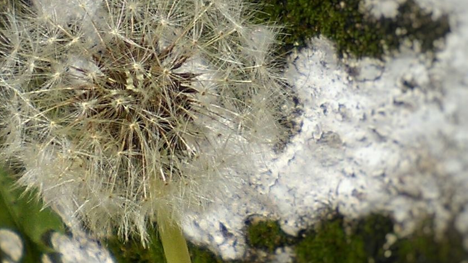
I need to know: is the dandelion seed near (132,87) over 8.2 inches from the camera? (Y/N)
N
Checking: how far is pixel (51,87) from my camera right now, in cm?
12.8 centimetres
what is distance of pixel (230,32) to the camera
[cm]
12.4 centimetres
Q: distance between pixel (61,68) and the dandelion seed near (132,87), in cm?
1.2 centimetres
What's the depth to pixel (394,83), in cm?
11.9 centimetres
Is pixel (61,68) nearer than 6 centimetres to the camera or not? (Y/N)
N
